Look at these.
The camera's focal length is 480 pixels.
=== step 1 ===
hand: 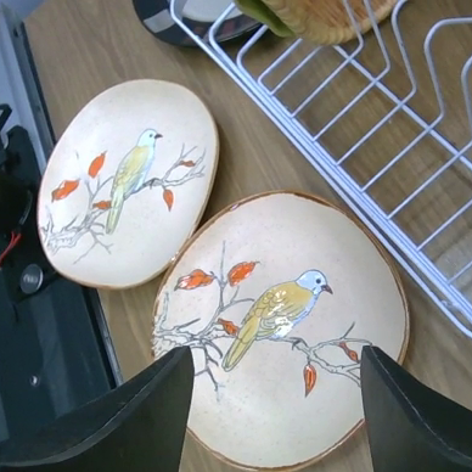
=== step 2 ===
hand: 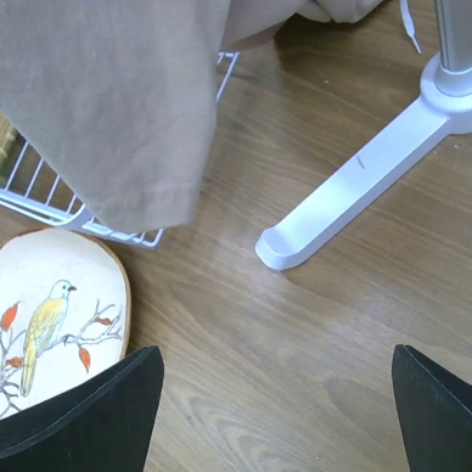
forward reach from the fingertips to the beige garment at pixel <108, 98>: 0.12 metres
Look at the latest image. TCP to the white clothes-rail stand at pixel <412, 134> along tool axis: 0.22 metres
